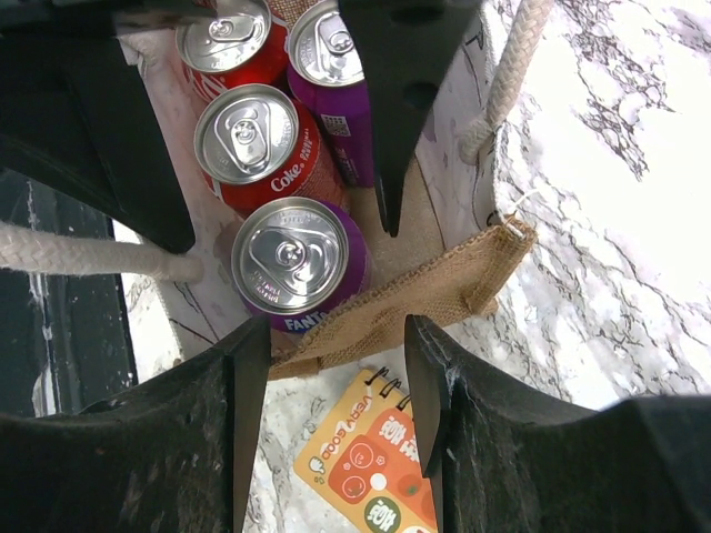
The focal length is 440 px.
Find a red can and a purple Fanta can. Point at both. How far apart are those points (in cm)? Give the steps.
Red can: pixel (262, 152), depth ~ 20.8 cm
Purple Fanta can: pixel (324, 72), depth ~ 21.4 cm
Offset in the image plane ~ 5.0 cm
Depth offset = 21.4 - 20.8 = 0.6 cm
Total distance = sqrt(offset in the image plane**2 + depth offset**2) = sqrt(5.0**2 + 0.6**2) = 5.0 cm
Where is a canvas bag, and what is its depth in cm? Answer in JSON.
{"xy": [456, 252], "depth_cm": 15.3}
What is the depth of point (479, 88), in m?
0.18
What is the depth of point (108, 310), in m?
0.33
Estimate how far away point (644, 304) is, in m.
0.27
